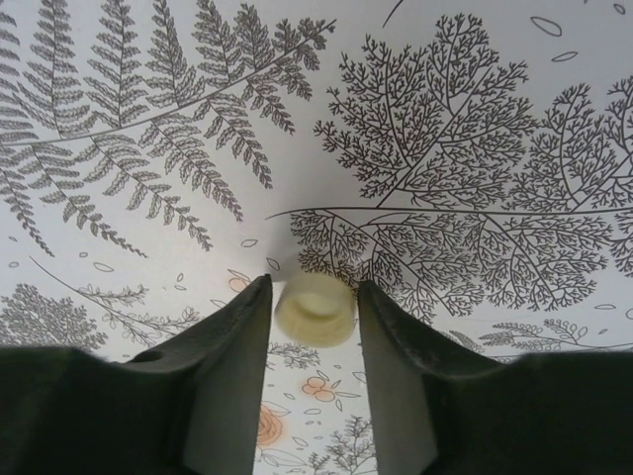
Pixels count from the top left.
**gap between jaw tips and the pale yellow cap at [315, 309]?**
9 mm

